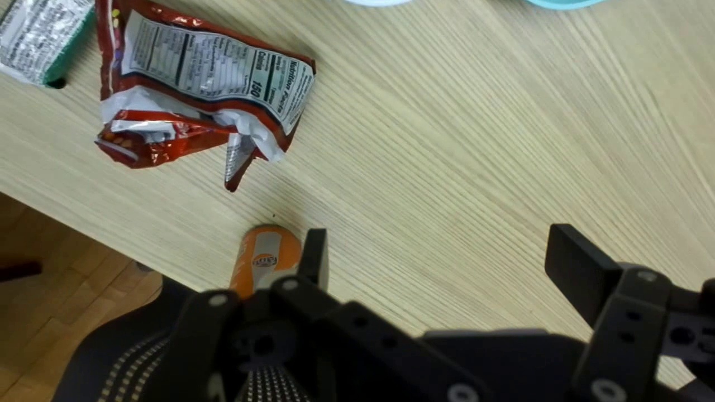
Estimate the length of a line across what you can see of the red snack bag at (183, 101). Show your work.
Actual size ≈ 9.8 cm
Endpoints: (161, 163), (211, 23)
Apparent size = √((211 − 161)² + (163 − 23)²) = 149 px
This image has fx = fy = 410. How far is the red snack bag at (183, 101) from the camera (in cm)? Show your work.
Distance from the camera = focal length × actual size / apparent size = 410 × 9.8 / 149 = 27.0 cm
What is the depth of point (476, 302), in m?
0.44
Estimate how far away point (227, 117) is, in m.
0.24
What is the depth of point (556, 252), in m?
0.15
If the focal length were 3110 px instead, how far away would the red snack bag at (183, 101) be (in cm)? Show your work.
Distance from the camera = focal length × actual size / apparent size = 3110 × 9.8 / 149 = 204.6 cm
